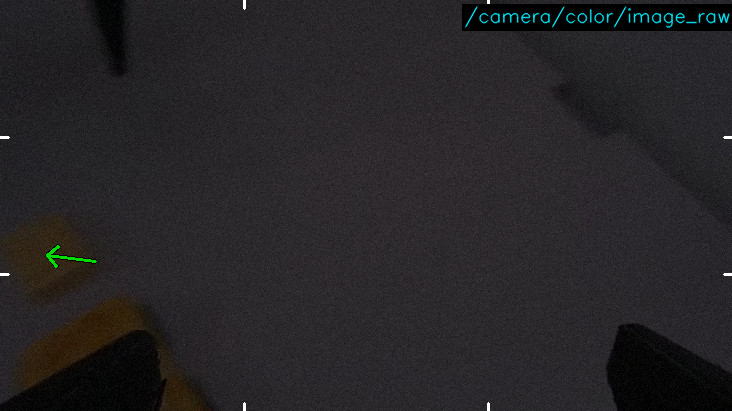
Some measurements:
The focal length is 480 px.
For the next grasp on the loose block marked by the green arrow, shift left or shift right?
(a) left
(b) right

a

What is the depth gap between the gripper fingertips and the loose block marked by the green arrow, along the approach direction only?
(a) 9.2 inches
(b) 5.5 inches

b

